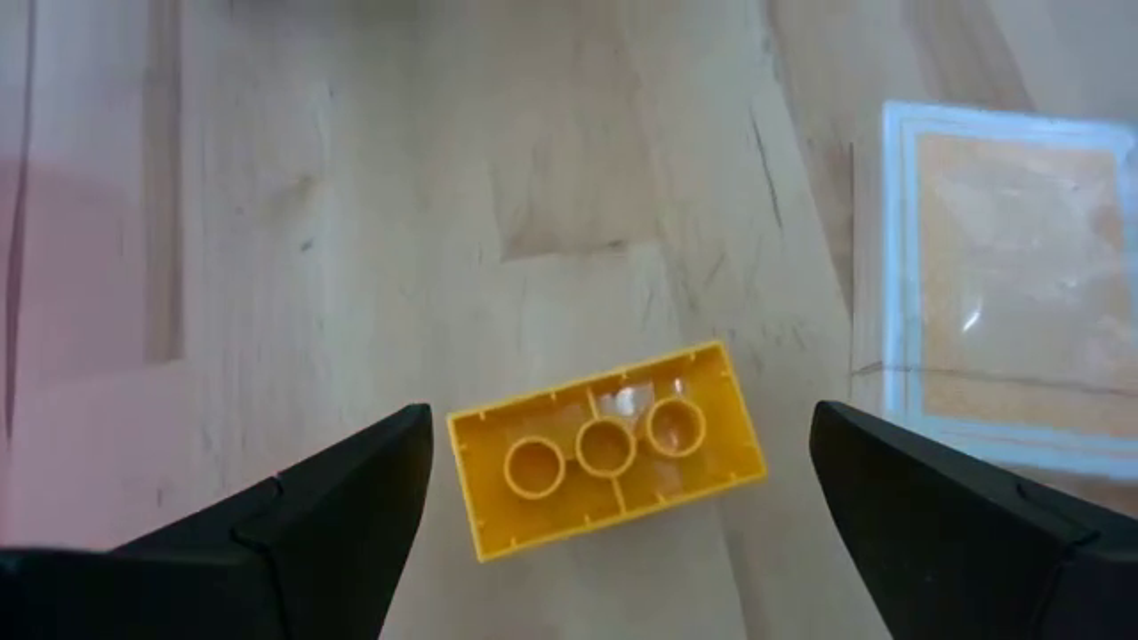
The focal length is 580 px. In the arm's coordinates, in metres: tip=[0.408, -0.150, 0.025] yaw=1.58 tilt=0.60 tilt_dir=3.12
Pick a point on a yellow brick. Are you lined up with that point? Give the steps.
Yellow brick: at (605, 447)
Where the gripper would land if lowered vertically: (620, 432)
Error right in the image ≈ -0.003 m
Error up in the image ≈ -0.003 m
Image right, in the arm's axes = (cos(yaw), sin(yaw)) = (cos(1.58), sin(1.58)) = (-0.009, 1.000)
Image up, in the arm's axes = (-sin(yaw), cos(yaw)) = (-1.000, -0.009)
Move = error right * image right + error up * image up = -0.003 * (-0.009, 1.000) + (-0.003) * (-1.000, -0.009) = (0.003, -0.003) m
Target = tip + move = (0.408, -0.150) + (0.003, -0.003) = (0.411, -0.153) m
Distance to move = sqrt(0.003^2 + (-0.003)^2) = 0.004 m
Lined up (within 0.02 m)? 0.004 < 0.02, so yes
